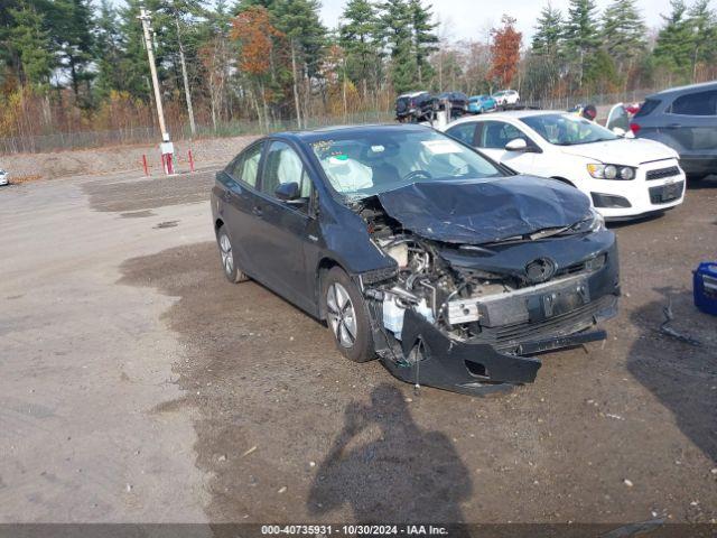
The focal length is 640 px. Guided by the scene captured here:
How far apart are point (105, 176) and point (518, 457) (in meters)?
32.6

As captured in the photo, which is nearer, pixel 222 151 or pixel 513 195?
pixel 513 195

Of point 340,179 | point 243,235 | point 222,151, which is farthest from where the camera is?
point 222,151

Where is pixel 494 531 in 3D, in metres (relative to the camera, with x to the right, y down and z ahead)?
(0.62, 1.21, 2.93)

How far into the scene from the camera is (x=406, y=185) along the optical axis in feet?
17.0

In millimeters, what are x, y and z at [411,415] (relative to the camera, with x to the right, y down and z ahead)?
(334, 917, 4000)

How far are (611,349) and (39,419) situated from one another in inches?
162

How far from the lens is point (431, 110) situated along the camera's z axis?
1803 cm

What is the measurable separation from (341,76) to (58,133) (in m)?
27.6

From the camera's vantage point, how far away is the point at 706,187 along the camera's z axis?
11.1 m

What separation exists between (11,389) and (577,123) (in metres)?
8.00

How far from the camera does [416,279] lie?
13.8ft

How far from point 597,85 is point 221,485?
223 feet

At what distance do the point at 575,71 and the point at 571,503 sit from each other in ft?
234

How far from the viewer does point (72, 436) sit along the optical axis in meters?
4.13

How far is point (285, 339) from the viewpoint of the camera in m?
5.55

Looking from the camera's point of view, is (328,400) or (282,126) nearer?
(328,400)

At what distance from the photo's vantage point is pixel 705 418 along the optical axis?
3.67m

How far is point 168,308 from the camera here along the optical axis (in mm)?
6809

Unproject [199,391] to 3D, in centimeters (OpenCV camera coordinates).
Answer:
(-116, 90, 465)

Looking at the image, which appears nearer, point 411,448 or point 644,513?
point 644,513

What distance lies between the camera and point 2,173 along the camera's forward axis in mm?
30641

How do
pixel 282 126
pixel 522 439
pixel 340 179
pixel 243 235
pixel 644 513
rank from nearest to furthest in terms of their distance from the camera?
pixel 644 513 → pixel 522 439 → pixel 340 179 → pixel 243 235 → pixel 282 126
